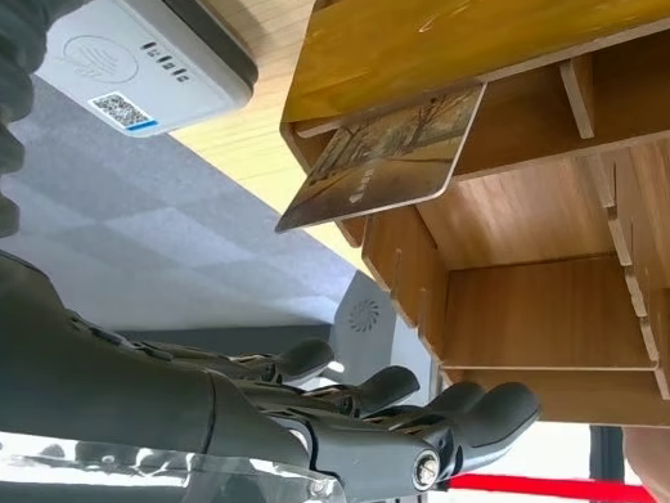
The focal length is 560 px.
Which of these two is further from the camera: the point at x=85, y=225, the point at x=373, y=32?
From the camera's viewpoint, the farther of the point at x=85, y=225 and the point at x=373, y=32 is the point at x=85, y=225.
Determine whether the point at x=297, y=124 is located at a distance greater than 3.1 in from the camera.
yep
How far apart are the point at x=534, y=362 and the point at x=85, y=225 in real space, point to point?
The point at x=85, y=225 lies at a distance from the point at x=534, y=362 of about 107.4 in.
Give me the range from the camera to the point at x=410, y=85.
Relative to the camera, the point at x=410, y=85 sits at a depth of 6.5 in.
